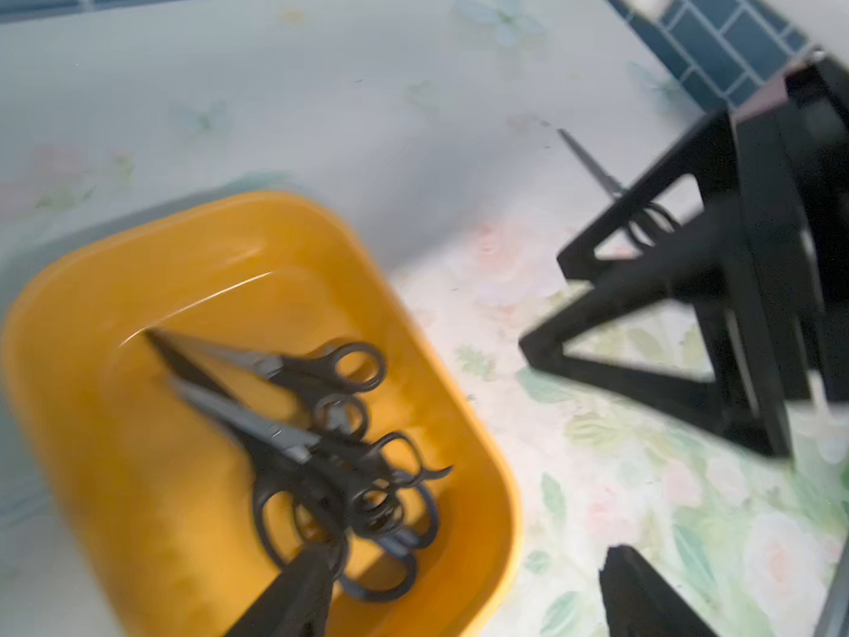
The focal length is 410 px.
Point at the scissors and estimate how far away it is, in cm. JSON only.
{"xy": [327, 391], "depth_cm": 24.6}
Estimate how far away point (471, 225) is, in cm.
35.0
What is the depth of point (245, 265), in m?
0.256
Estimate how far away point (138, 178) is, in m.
0.274
